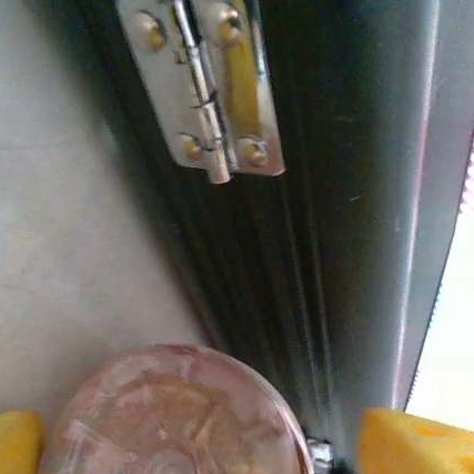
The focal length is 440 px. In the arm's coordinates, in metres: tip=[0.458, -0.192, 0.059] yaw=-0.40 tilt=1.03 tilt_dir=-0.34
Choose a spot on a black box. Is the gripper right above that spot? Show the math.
Black box: pixel (334, 222)
Spot straight below the gripper: (198, 432)
Offset right in the image ≈ 0.016 m
Offset up in the image ≈ 0.046 m
Image right, in the arm's axes = (cos(yaw), sin(yaw)) = (cos(-0.40), sin(-0.40)) = (0.921, -0.389)
Image up, in the arm's axes = (-sin(yaw), cos(yaw)) = (0.389, 0.921)
Move = offset right * image right + offset up * image up = 0.016 * (0.921, -0.389) + 0.046 * (0.389, 0.921) = (0.033, 0.036) m
Goal = tip + move = (0.458, -0.192) + (0.033, 0.036) = (0.491, -0.156) m
Length of the move = sqrt(0.033^2 + 0.036^2) = 0.049 m
Lined up (within 0.02 m)? 0.049 >= 0.02, so no
